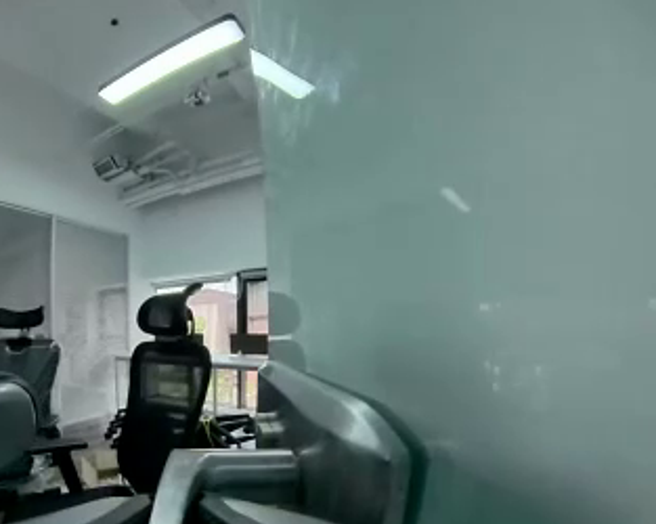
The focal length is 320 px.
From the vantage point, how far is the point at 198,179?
12.093ft

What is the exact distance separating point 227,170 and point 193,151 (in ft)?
2.24

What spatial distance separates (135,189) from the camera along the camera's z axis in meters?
3.85

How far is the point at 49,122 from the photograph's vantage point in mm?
2727

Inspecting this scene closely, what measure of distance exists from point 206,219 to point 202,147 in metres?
0.93

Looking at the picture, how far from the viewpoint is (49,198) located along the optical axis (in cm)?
267.9

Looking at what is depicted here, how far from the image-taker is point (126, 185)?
12.574 feet

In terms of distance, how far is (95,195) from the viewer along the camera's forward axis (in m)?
3.36

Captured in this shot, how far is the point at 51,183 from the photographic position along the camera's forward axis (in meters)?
2.73

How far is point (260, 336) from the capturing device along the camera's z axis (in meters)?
3.53

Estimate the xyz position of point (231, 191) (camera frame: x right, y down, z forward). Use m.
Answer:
(-1.149, -0.919, 3.969)

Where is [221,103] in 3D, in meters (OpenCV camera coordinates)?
(-1.082, -1.884, 3.540)
